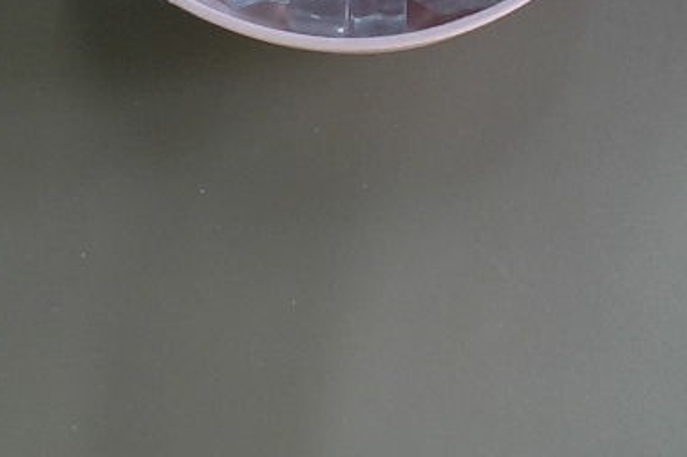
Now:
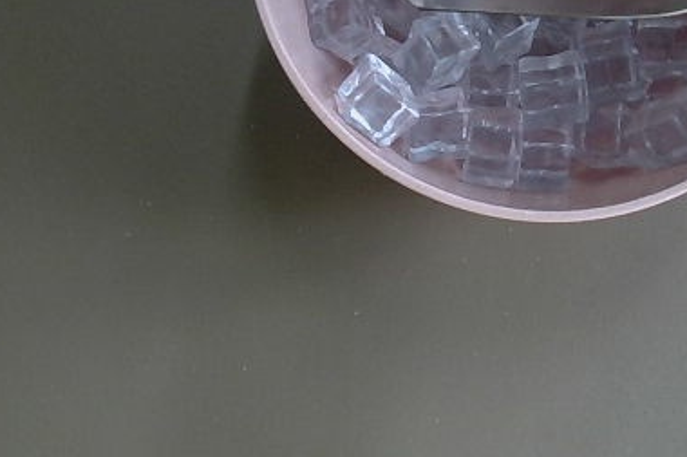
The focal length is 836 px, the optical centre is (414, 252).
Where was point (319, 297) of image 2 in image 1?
[161, 175]
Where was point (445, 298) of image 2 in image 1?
[298, 172]
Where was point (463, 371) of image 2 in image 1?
[319, 249]
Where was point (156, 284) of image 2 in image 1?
out of view
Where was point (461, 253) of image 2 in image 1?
[314, 123]
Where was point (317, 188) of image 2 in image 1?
[154, 57]
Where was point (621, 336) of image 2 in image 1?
[487, 207]
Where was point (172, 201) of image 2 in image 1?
out of view
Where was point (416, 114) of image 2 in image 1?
out of view
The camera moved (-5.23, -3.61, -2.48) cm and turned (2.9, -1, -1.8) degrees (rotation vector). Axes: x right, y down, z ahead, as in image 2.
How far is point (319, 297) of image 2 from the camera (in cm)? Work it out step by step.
Same point in image 1: (161, 175)
Lens distortion: small
Without the rotation = (161, 175) rotated by (-2.9, 1, 1.8) degrees = (180, 210)
Disparity in x = 180 - 319 = -139 px
Pixels from centre = 180 - 414 = -234 px
Depth = (focal length * move right - pixels from centre * move ahead) / disparity = (836 * (-5.23) - (-234) * (-2.48)) / (-139) = (-4372.28 - 580.32) / (-139) = -4952.6 / (-139) = 35.6 cm
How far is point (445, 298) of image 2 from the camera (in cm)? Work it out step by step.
Same point in image 1: (298, 172)
Lens distortion: small
Without the rotation = (298, 172) rotated by (-2.9, 1, 1.8) degrees = (315, 211)
Disparity in x = 315 - 445 = -130 px
Pixels from centre = 315 - 414 = -99 px
Depth = (focal length * move right - pixels from centre * move ahead) / disparity = (836 * (-5.23) - (-99) * (-2.48)) / (-130) = (-4372.28 - 245.52) / (-130) = -4617.8 / (-130) = 35.5 cm
